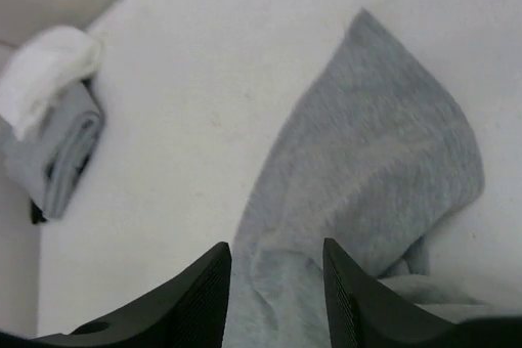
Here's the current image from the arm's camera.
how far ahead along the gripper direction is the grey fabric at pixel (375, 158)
About 89 millimeters, forward only.
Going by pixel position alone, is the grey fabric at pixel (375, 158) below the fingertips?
No.
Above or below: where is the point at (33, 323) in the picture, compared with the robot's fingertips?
In the picture, the point at (33, 323) is below the robot's fingertips.
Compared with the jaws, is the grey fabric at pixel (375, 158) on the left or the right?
Hmm, right.
